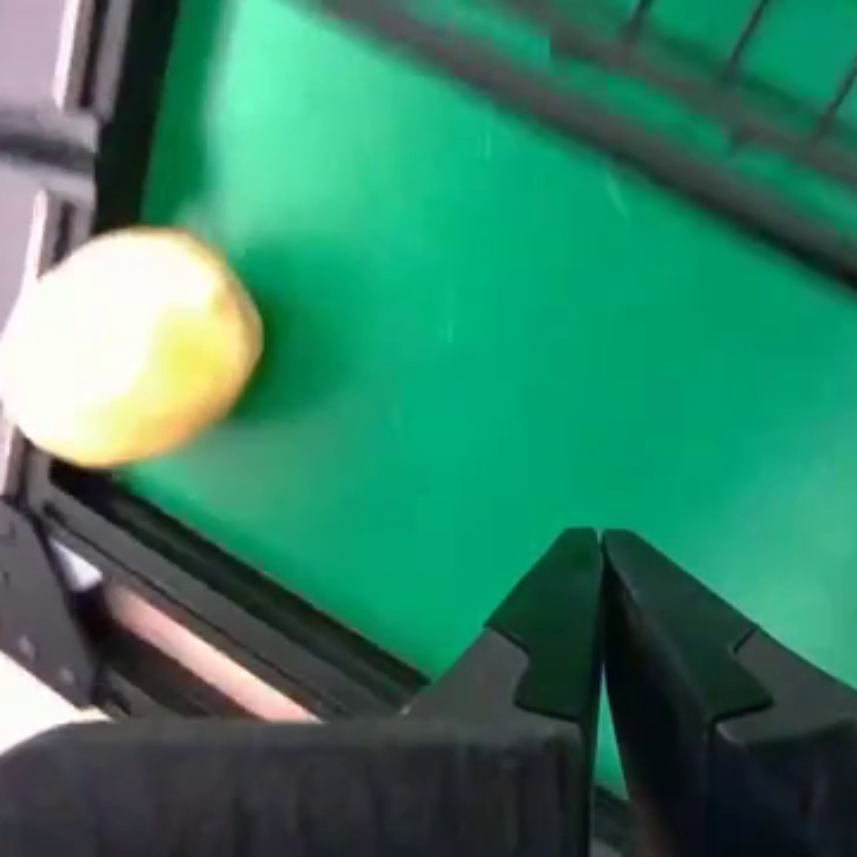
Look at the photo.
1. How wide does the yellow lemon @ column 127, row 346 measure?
7.5 centimeters
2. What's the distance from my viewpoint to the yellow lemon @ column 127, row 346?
20.1 centimeters
